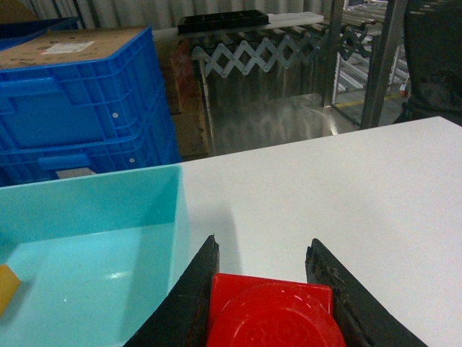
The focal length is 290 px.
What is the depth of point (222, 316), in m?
0.068
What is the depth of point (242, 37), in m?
1.417
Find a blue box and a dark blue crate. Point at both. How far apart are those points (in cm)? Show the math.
Blue box: at (95, 246), depth ~ 42.2 cm
Dark blue crate: at (66, 104), depth ~ 55.0 cm
Offset across the image ~ 26.9 cm
Depth offset = 55.0 - 42.2 = 12.8 cm
Straight-line distance = sqrt(offset across the image**2 + depth offset**2) = sqrt(26.9**2 + 12.8**2) = 29.8 cm
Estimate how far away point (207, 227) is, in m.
0.442
